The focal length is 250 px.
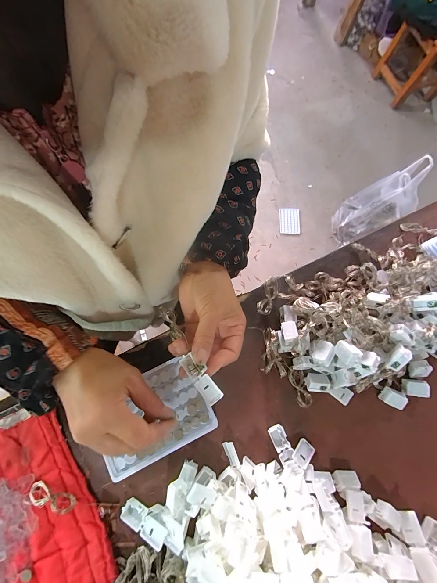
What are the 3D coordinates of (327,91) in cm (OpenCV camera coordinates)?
(64.3, -117.0, 149.8)

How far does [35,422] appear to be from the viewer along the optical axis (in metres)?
0.28

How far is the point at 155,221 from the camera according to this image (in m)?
0.24

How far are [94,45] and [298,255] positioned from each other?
1.10m

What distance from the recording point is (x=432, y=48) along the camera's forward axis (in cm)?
118.7

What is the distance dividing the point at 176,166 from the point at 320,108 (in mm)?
1690

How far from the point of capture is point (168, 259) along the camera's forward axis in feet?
0.85

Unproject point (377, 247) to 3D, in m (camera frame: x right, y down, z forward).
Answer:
(0.235, -0.065, 0.371)

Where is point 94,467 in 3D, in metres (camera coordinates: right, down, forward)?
(-0.145, 0.206, 0.281)

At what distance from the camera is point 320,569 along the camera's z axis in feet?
0.76

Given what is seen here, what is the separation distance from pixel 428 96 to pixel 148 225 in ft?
6.49

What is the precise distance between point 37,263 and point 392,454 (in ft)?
1.46

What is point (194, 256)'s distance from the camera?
28.4 cm

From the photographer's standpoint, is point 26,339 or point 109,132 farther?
point 26,339

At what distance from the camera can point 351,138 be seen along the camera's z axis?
1.35m

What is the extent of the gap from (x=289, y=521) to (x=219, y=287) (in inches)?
9.73

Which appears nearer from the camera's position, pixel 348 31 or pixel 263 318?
pixel 263 318

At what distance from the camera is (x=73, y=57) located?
0.14 meters

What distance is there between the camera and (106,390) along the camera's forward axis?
217 millimetres

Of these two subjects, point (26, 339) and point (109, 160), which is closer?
point (109, 160)

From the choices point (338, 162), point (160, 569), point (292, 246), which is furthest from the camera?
point (338, 162)

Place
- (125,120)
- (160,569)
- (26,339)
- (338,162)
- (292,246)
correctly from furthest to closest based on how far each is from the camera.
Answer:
1. (338,162)
2. (292,246)
3. (160,569)
4. (26,339)
5. (125,120)

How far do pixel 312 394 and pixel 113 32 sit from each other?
1.198 ft
